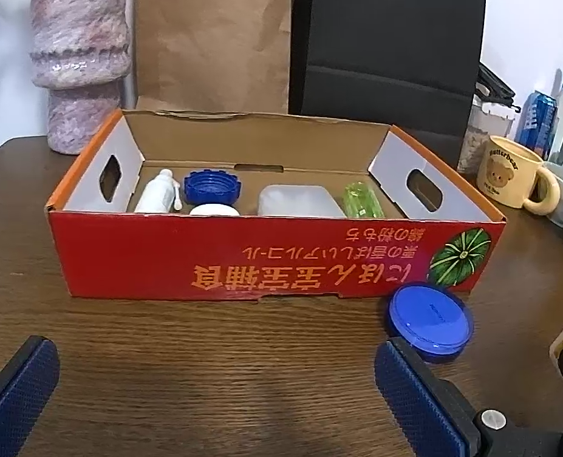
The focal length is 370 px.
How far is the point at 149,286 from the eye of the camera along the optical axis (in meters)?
0.226

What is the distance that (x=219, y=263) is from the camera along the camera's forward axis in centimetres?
22.3

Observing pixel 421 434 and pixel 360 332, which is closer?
pixel 421 434

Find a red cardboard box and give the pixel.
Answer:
(279, 257)

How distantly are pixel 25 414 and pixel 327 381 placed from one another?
167mm

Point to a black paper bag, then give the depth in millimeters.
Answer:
(388, 39), 410 millimeters

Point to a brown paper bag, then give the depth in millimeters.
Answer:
[212,33], 415 millimeters

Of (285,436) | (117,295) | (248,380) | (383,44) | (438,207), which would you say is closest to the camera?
(285,436)

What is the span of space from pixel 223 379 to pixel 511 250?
13.65 inches

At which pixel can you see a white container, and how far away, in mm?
(300, 201), 299 mm

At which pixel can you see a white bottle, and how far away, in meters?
[158,193], 0.302 meters

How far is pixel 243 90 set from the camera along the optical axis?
1.473 feet

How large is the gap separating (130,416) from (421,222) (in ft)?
0.680

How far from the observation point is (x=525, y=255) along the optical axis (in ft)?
1.194

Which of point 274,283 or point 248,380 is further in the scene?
point 274,283

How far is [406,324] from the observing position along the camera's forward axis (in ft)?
0.757

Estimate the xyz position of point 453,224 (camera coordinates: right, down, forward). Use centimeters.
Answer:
(12.2, -0.3, 24.3)

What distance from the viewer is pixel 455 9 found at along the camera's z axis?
15.55 inches

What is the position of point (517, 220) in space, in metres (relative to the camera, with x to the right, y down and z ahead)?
(0.327, -0.010, 0.438)

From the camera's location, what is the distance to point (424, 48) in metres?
0.420

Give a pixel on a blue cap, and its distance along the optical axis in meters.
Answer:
[212,187], 0.343 meters

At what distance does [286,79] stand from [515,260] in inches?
13.79

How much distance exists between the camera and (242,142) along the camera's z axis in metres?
0.418
